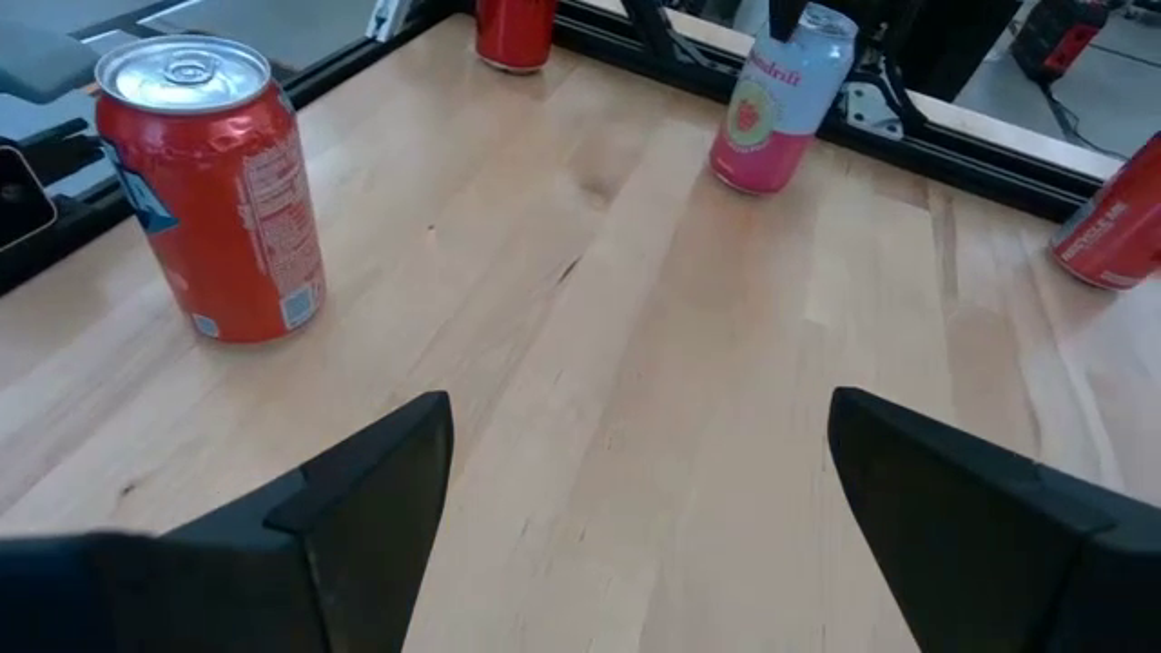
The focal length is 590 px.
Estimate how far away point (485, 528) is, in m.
0.240
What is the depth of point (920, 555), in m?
0.081
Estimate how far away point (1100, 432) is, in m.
0.344
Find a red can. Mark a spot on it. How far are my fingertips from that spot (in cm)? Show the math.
Where the fingertips would meet: at (632, 426), depth ≈ 10.9 cm
Red can: at (501, 37), depth ≈ 47.8 cm
Forward = object depth − fingertip depth = 47.8 − 10.9 = 36.9 cm
Right of the fingertips ≈ -7.1 cm
Down from the fingertips ≈ -25.6 cm
Straight-line distance = √(forward² + right² + down²) = √(36.9² + (-7.1)² + (-25.6)²) = 45.5 cm
